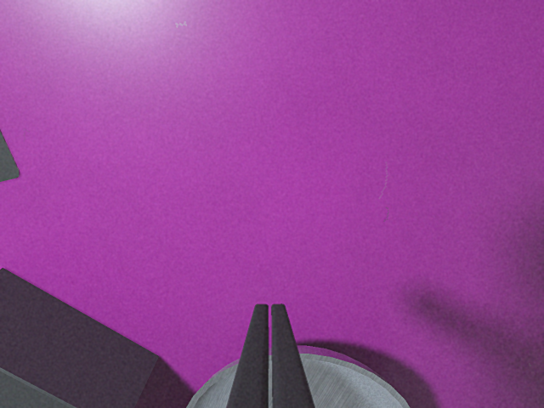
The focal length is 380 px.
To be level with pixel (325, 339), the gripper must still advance ten centimetres.
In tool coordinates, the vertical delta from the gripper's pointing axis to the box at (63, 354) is six centimetres down.
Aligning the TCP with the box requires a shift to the left.
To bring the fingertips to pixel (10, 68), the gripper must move eleven centimetres to the left, seven centimetres up and nine centimetres forward.
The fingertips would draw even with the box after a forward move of eight centimetres.
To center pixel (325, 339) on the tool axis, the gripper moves three centimetres to the right and seven centimetres down.
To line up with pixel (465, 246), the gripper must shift right.
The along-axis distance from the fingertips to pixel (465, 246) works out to nine centimetres.
